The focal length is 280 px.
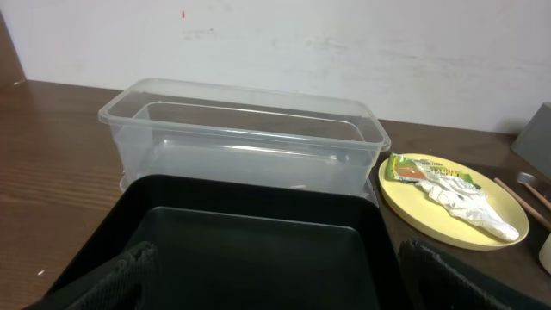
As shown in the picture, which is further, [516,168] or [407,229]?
[516,168]

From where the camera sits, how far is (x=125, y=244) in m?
0.277

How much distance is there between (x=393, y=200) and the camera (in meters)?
0.359

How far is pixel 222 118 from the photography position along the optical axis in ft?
1.396

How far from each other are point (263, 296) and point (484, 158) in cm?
49.2

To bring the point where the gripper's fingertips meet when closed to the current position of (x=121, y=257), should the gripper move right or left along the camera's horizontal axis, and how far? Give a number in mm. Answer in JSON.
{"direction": "left", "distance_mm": 44}

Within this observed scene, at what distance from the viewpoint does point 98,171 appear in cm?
37.1

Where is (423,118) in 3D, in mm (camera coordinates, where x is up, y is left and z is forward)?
(82, -323, 618)

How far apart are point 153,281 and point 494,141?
2.303ft

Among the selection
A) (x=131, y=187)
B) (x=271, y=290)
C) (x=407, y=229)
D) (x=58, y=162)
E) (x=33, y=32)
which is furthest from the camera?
(x=33, y=32)

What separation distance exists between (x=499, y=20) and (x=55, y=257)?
754 mm

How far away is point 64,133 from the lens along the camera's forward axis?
44.0 centimetres

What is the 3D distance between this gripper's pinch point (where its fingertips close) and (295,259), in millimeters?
205

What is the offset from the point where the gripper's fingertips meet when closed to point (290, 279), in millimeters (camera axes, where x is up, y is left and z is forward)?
(-84, -13, 171)

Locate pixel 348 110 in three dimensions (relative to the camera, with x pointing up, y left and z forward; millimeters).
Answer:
(65, -102, 404)

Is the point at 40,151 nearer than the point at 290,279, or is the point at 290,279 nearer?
the point at 290,279

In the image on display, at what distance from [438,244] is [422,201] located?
2.92 inches

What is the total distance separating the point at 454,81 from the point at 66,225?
69.0cm

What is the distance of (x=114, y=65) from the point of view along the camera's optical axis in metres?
0.580

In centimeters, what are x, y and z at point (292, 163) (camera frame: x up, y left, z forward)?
(-0.9, -1.6, 31.4)

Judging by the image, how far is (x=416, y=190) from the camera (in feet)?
1.329

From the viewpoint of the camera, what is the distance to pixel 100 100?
556 millimetres

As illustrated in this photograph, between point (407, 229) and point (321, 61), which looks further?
point (321, 61)

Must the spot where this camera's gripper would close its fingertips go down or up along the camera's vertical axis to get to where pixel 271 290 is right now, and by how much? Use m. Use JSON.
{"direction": "down", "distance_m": 0.090}

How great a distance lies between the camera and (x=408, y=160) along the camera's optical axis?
44.0 centimetres

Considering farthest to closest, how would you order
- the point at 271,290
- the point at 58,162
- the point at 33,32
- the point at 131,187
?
the point at 33,32, the point at 58,162, the point at 131,187, the point at 271,290

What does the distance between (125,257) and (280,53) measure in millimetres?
534
